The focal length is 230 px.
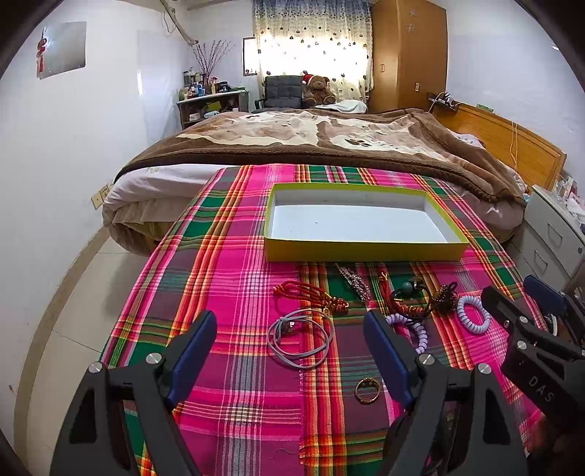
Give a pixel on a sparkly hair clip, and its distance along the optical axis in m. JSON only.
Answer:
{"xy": [353, 280], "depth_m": 0.229}

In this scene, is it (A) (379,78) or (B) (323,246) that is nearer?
(B) (323,246)

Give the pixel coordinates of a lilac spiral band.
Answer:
(417, 330)

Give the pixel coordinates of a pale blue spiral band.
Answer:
[474,315]

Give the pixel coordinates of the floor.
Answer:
(66, 311)

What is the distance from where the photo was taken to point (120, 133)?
111.3 centimetres

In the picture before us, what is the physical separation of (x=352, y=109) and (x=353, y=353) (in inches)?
97.40

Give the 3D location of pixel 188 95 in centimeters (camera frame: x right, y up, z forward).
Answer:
(-110.2, 172.6, 184.4)

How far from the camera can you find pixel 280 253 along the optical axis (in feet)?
0.823

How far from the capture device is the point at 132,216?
1.982 feet

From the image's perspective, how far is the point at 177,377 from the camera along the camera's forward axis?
6.4 cm

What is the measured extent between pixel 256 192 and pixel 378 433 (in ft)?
1.279

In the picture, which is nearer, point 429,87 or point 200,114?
point 429,87

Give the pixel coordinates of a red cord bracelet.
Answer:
(311, 293)

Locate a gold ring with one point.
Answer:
(368, 389)

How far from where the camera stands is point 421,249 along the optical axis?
0.241 meters

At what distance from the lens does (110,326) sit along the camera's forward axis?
0.685 meters

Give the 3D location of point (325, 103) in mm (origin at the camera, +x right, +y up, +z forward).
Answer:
(401, 1653, 2084)

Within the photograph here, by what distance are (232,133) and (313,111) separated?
1030 mm

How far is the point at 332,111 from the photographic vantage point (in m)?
2.014

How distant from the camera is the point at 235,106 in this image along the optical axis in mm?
2056

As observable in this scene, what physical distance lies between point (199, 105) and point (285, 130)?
5.907 feet

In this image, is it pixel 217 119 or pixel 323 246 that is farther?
pixel 217 119
